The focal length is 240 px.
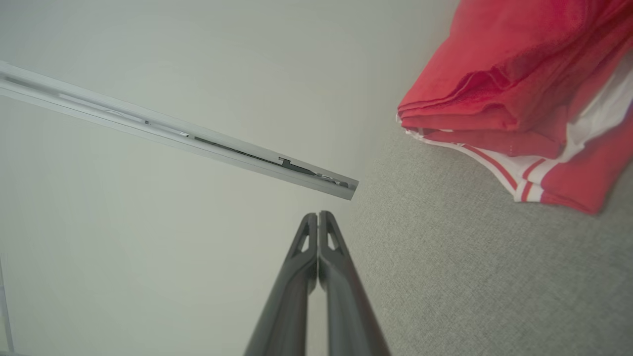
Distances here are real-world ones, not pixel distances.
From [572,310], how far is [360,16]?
2.113 ft

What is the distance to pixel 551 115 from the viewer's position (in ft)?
0.43

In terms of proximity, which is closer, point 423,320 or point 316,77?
point 423,320

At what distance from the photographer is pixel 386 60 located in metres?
0.62

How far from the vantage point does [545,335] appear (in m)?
0.12

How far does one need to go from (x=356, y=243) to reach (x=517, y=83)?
0.915 ft

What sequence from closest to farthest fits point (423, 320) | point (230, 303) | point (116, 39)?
1. point (423, 320)
2. point (116, 39)
3. point (230, 303)

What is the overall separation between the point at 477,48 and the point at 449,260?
153 millimetres

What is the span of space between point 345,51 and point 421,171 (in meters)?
0.46

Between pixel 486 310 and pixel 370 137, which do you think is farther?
pixel 370 137

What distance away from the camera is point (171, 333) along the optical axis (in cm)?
83.8

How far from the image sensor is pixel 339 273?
0.228 ft

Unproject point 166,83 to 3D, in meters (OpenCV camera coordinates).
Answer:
(-0.365, -0.228, 0.590)

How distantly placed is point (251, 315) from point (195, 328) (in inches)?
8.17

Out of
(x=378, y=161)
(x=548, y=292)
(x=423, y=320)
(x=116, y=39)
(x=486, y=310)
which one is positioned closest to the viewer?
(x=548, y=292)

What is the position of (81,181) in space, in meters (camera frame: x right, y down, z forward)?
(-0.622, 0.013, 0.630)

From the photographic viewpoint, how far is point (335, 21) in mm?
574

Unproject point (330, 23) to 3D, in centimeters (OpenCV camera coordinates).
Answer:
(3.6, -36.5, 57.6)

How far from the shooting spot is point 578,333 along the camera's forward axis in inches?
4.23

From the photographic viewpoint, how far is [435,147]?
24.4cm

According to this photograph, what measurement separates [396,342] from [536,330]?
0.12 metres

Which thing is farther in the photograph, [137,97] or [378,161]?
[137,97]

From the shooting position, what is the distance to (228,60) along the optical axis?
58.9 cm
